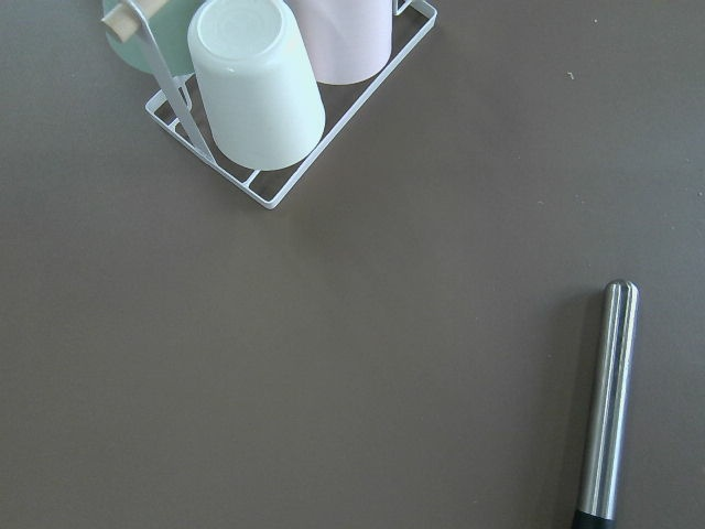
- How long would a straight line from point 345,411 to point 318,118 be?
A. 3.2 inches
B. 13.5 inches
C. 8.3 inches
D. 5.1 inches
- C. 8.3 inches
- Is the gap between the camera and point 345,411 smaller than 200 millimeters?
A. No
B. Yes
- A. No
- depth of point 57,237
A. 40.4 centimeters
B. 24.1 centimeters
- A. 40.4 centimeters
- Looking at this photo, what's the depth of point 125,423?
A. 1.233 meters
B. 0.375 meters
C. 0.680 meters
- B. 0.375 meters
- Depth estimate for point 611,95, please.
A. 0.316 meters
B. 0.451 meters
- B. 0.451 meters
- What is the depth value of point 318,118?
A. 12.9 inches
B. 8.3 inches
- A. 12.9 inches
